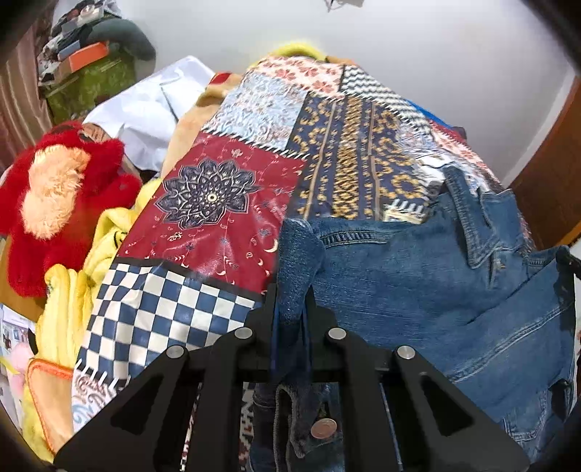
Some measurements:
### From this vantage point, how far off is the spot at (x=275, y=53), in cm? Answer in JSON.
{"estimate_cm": 90.3}

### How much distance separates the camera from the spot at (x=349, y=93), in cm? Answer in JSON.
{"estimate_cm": 36.0}

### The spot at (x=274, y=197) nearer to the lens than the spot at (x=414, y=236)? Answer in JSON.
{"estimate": false}

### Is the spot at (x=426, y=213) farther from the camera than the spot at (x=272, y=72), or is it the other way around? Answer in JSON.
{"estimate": "spot at (x=272, y=72)"}

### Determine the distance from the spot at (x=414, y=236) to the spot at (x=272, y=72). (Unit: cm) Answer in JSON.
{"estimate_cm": 38.8}

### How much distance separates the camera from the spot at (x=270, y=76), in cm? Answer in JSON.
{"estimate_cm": 33.7}

